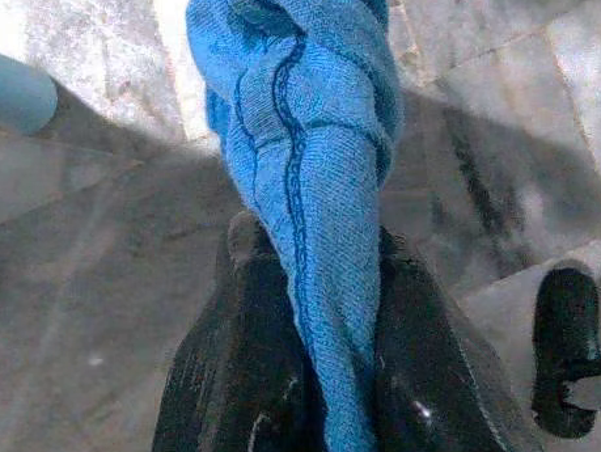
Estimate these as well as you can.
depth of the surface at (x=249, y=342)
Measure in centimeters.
6 cm
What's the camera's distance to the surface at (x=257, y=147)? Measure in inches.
3 in
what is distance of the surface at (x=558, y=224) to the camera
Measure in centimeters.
66 cm
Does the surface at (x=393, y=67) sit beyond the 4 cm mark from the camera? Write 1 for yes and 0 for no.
1
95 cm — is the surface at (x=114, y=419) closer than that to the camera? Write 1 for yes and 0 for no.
1
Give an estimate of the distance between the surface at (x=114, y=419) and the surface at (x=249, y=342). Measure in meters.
0.68 m
